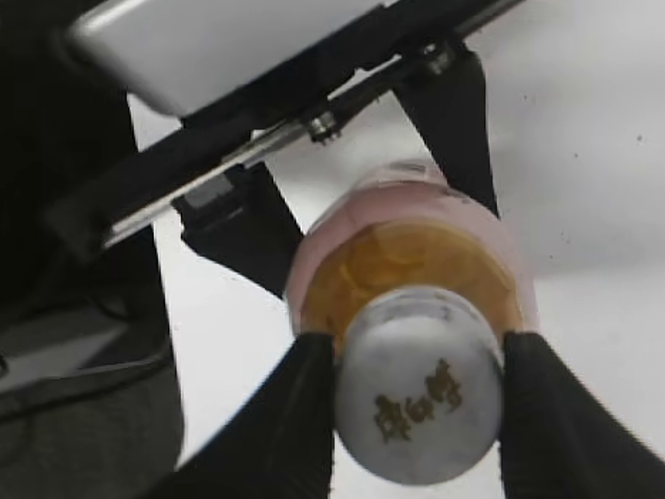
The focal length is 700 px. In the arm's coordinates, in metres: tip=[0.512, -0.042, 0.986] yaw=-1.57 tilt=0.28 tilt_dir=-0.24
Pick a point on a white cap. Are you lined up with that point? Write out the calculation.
White cap: at (416, 402)
Where the gripper would land: (421, 387)
Offset right in the image ≈ -0.002 m
Offset up in the image ≈ 0.000 m
Image right, in the arm's axes = (cos(yaw), sin(yaw)) = (cos(-1.57), sin(-1.57)) = (0.001, -1.000)
Image up, in the arm's axes = (-sin(yaw), cos(yaw)) = (1.000, 0.001)
Move = offset right * image right + offset up * image up = -0.002 * (0.001, -1.000) + 0.000 * (1.000, 0.001) = (0.000, 0.002) m
New position = tip + move = (0.512, -0.042) + (0.000, 0.002) = (0.512, -0.040) m
Length of the move = sqrt(0.000^2 + 0.002^2) = 0.002 m
Lined up (within 0.02 m)? 0.002 < 0.02, so yes
